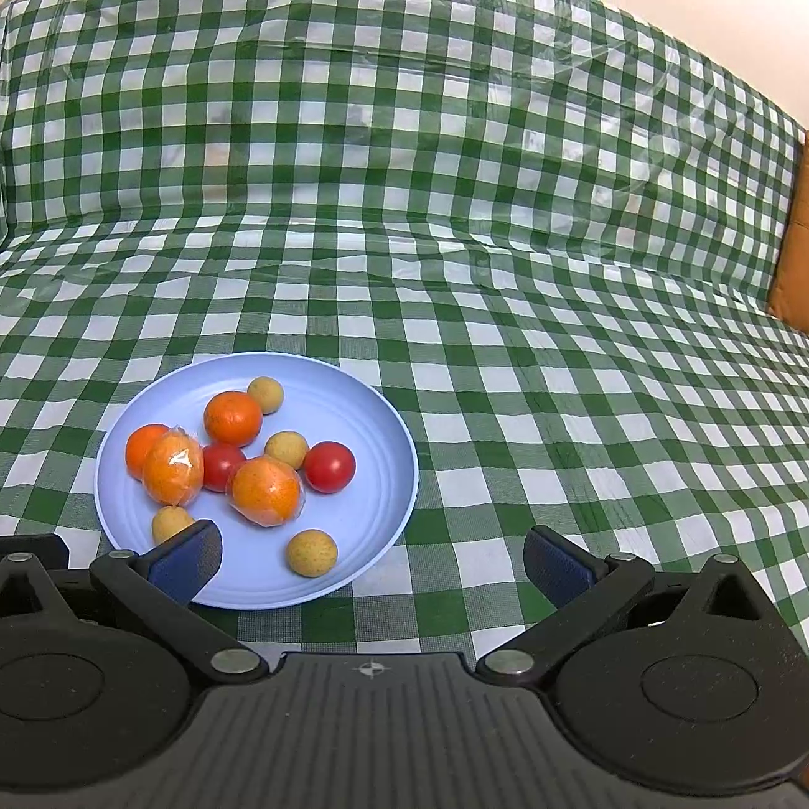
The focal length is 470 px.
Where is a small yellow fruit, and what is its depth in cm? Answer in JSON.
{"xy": [289, 445], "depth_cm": 28.7}
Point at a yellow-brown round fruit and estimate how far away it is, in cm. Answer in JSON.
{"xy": [264, 389], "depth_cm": 32.2}
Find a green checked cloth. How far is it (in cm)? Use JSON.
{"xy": [524, 217], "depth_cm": 61.1}
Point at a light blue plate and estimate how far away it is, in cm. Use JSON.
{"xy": [327, 406], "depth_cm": 33.6}
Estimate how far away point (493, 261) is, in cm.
53.7
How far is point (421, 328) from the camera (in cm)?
43.5
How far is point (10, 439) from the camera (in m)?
0.280
